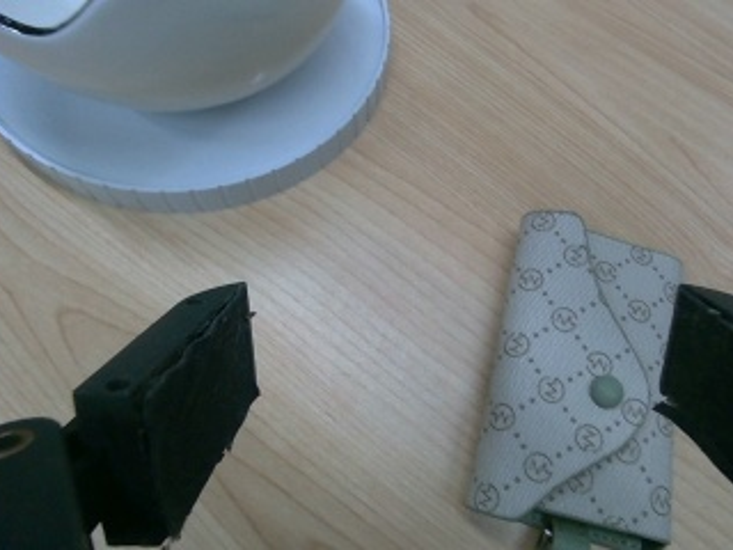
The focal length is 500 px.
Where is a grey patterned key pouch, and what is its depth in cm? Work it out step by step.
Location: (571, 477)
Opposite edges: (495, 368), (655, 398)
Apparent size = √((655 − 495)² + (398 − 368)²) = 163 px
Real size ≈ 5.1 cm
Distance = focal length × real size ÷ apparent size = 500 × 5.1 ÷ 163 = 15.6 cm
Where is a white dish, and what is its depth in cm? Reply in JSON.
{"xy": [209, 159], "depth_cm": 18.6}
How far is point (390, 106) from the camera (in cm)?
21.9
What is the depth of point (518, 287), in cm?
17.4
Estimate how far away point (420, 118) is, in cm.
21.8
